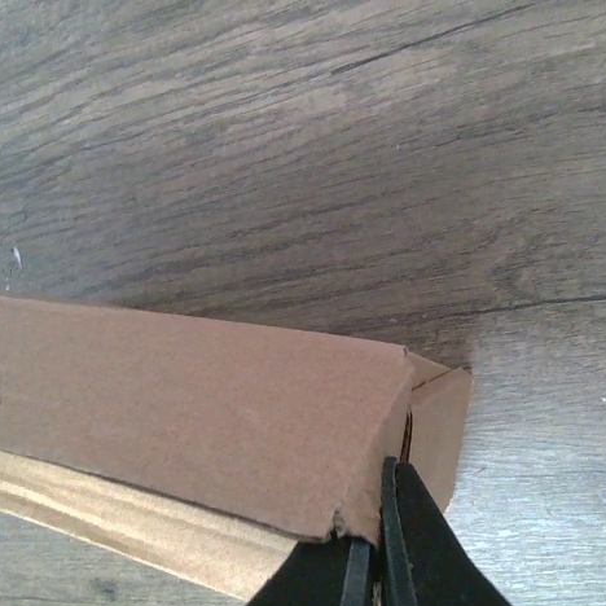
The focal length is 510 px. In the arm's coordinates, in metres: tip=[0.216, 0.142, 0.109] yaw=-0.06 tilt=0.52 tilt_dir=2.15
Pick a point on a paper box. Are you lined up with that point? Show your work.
Paper box: at (193, 446)
Going straight down, the gripper lands at: (460, 396)
Error right in the picture ≈ -0.021 m
Error up in the picture ≈ 0.014 m, ignoring height (the point only appears below the landing spot because of the viewpoint)
Picture right, in the arm's axes = (cos(yaw), sin(yaw)) = (cos(-0.06), sin(-0.06)) = (0.998, -0.060)
Picture up, in the arm's axes = (-sin(yaw), cos(yaw)) = (0.060, 0.998)
Move = error right · picture right + error up · picture up = -0.021 · (0.998, -0.060) + 0.014 · (0.060, 0.998) = (-0.020, 0.015) m
New position = tip + move = (0.216, 0.142) + (-0.020, 0.015) = (0.196, 0.157) m
Length of the move = √((-0.020)² + 0.015²) = 0.025 m
Lined up (within 0.02 m)? 0.025 ≥ 0.02, so no
